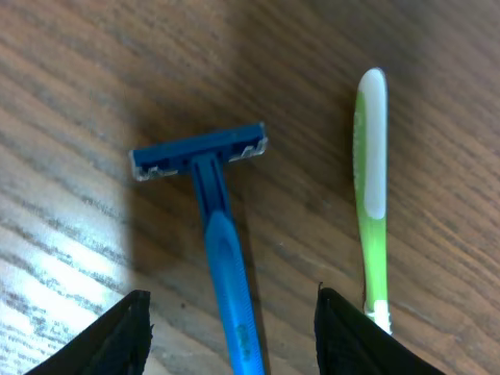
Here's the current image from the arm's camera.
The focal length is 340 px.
Operator: how much distance between gripper fingers and the green-and-white toothbrush seen at (371, 178)
[centimetres] A rough figure will do. Leave out the unit.
Robot: 7
Operator: How far away does the blue razor seen at (225, 234) sit from the point where this was shot, in centimetres? A rough figure will do. Leave out the unit.
Robot: 10
